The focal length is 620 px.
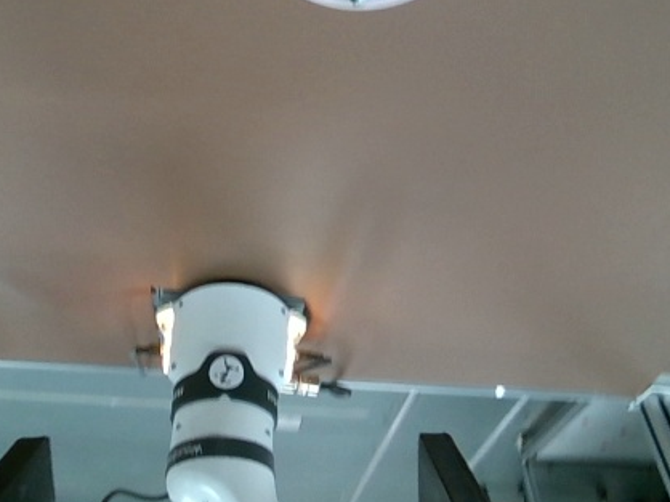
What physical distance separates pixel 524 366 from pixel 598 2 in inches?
22.10

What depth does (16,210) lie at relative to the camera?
2.043 ft

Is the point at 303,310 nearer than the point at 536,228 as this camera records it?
No

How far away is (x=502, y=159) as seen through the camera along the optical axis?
603 mm

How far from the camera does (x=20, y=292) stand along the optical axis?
2.402 ft

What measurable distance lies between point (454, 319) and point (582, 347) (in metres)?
0.198

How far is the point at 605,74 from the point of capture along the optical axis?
534 millimetres

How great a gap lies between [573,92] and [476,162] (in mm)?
104

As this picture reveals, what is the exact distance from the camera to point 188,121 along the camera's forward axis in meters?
0.546

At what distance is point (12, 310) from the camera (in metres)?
0.761

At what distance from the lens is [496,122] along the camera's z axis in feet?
1.863

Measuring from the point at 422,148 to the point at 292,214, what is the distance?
152 millimetres

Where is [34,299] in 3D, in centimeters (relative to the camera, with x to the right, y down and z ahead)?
(-37.4, 6.0, 74.2)

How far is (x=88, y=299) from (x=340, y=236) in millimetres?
326

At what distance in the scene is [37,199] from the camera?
0.612 meters

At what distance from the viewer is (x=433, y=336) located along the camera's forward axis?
842 millimetres

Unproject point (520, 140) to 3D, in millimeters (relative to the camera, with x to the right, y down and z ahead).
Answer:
(170, -103, 586)

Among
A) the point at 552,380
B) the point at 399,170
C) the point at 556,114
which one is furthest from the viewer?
the point at 552,380

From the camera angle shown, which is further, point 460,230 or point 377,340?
point 377,340

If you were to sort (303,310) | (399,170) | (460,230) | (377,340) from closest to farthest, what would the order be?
(399,170) → (460,230) → (303,310) → (377,340)

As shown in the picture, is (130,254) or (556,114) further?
(130,254)

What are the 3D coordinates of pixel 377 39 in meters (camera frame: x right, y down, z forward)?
(0.034, -0.170, 0.495)

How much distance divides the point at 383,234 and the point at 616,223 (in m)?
0.245
